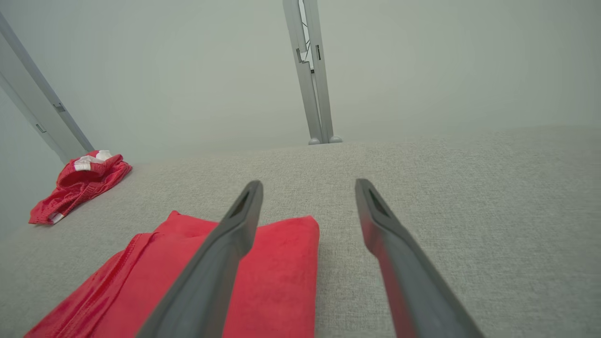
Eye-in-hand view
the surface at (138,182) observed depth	44 cm
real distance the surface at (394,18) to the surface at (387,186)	46 cm
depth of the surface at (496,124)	60 cm
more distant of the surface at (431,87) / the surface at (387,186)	the surface at (431,87)
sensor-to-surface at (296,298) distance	16 cm
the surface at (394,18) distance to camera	53 cm
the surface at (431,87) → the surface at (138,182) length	71 cm
